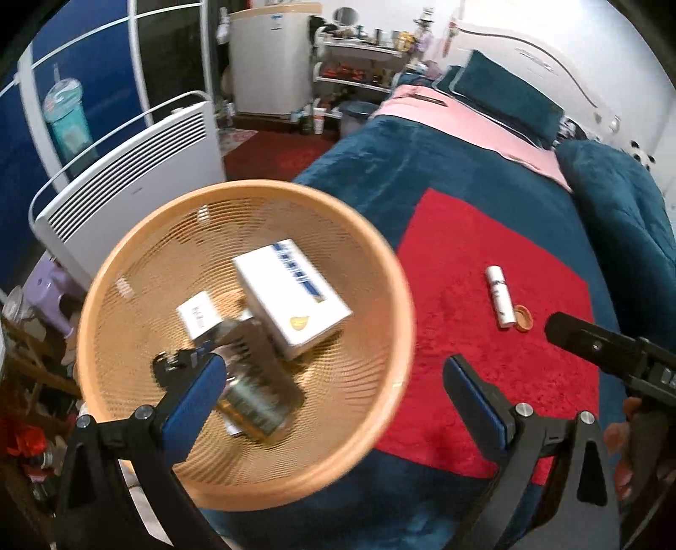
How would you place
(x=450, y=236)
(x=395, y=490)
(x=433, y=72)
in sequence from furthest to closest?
(x=433, y=72) → (x=450, y=236) → (x=395, y=490)

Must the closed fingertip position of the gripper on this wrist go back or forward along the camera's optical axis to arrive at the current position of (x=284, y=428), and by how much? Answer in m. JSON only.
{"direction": "forward", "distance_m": 0.040}

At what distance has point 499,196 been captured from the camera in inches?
19.63

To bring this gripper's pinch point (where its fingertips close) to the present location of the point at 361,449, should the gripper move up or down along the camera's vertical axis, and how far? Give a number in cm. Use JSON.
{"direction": "down", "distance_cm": 5.4}

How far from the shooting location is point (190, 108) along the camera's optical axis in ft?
2.102

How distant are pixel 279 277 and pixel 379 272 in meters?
0.090

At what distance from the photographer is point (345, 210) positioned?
0.716 ft

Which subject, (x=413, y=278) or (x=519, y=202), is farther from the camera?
(x=519, y=202)

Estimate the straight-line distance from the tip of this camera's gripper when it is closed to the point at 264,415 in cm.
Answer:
8.9

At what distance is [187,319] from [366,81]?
1586mm

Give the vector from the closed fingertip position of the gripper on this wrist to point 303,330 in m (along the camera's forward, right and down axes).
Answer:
(0.075, -0.027, 0.003)

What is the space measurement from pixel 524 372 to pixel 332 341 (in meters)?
0.265

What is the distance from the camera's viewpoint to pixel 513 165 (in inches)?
25.63

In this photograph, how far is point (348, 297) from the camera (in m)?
0.237

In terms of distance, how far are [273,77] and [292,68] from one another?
0.416 ft

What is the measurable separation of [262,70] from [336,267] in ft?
5.215

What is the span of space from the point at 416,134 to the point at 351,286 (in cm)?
61.4

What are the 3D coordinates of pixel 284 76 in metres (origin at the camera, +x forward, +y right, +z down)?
(1.141, -0.303, -1.201)

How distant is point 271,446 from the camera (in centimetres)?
17.8

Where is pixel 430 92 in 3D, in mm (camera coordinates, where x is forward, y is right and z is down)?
(950, 452, -923)

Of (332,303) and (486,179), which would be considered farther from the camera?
(486,179)

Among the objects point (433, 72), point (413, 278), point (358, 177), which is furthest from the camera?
point (433, 72)

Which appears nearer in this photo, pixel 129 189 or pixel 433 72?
pixel 129 189

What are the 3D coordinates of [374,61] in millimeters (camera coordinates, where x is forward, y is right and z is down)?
(1156, 228, -1358)

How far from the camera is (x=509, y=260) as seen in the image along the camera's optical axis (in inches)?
14.71

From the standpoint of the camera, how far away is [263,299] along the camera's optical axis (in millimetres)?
209

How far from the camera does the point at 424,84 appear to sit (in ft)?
3.281
